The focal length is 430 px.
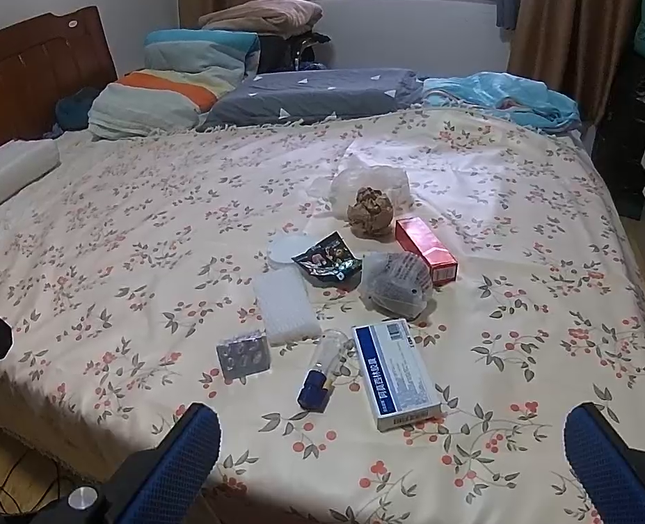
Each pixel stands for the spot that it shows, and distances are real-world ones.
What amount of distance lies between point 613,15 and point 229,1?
6.863 feet

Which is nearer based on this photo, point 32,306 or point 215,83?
point 32,306

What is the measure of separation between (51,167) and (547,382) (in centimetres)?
151.9

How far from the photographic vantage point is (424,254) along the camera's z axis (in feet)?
1.908

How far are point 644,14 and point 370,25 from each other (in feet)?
4.742

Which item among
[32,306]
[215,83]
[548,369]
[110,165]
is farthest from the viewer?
[215,83]

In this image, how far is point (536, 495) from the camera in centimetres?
32.1

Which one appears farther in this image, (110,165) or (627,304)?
(110,165)

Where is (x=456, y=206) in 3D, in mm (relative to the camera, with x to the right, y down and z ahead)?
(242, -104, 754)

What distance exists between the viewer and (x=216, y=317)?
0.571m

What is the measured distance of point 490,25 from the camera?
1894 millimetres

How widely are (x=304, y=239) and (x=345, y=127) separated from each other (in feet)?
1.842

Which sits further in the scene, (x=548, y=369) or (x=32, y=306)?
(x=32, y=306)

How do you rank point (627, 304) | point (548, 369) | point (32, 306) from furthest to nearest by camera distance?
1. point (32, 306)
2. point (627, 304)
3. point (548, 369)

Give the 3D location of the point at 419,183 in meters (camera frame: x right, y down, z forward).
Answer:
(0.191, -0.159, 0.833)

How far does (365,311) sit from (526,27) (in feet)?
6.180

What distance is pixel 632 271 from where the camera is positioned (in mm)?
597

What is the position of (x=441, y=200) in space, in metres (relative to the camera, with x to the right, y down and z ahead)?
(0.220, -0.116, 0.775)

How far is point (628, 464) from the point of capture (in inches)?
2.69

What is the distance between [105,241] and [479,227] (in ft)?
2.333

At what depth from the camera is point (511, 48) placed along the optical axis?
1.815 metres

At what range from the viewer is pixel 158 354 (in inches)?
20.69

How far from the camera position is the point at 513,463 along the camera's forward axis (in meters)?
0.353
